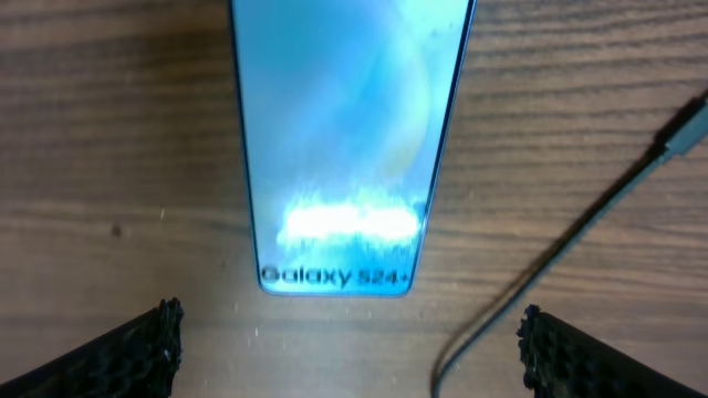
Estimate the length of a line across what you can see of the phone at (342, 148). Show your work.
True size ≈ 7.4 cm
Endpoints: (243, 148), (443, 148)
Size in the image = 443 - 243 = 200 px
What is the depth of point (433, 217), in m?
0.164
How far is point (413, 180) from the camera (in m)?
0.141
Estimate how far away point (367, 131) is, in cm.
12.8
